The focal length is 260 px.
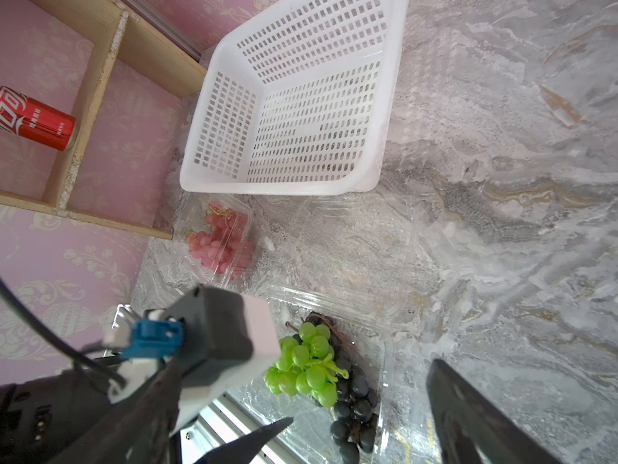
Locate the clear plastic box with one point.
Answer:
(386, 362)

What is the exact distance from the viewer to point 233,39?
0.43 meters

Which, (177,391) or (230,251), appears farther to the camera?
(230,251)

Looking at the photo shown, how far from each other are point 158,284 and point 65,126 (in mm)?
345

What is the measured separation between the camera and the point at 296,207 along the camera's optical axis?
0.41 metres

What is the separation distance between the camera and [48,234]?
58.4cm

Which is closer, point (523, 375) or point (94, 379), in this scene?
point (94, 379)

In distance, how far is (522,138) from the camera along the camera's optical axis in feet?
0.85

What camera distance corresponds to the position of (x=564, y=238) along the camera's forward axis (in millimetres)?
227

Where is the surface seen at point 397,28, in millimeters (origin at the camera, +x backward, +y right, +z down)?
(-239, 81, -174)

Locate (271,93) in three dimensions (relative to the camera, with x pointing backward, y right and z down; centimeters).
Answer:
(-50.2, -7.5, -25.3)

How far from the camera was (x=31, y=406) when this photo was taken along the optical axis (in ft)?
0.40

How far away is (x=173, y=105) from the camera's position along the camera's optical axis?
761 mm

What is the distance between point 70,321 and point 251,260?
1.839 ft

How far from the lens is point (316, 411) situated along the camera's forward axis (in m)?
0.32

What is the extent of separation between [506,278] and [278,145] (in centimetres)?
36.8

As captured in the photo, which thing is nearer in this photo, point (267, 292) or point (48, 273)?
point (267, 292)

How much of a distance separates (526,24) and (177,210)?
2.216ft
